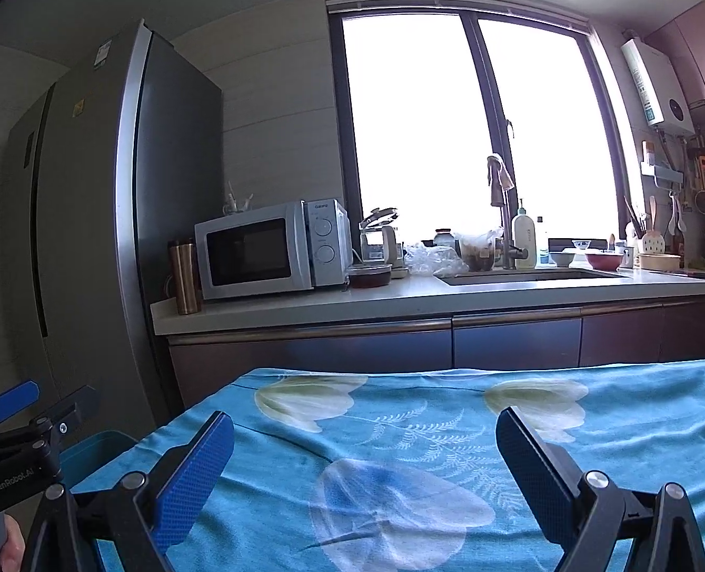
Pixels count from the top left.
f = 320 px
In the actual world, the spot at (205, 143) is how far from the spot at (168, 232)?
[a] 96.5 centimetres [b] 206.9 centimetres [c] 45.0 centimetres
c
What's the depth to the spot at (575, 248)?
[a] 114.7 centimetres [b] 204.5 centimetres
a
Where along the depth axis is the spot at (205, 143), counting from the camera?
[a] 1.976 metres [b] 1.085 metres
b
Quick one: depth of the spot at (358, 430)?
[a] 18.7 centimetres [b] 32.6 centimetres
b
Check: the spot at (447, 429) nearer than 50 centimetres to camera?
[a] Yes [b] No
a
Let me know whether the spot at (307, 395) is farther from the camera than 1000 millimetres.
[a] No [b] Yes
a
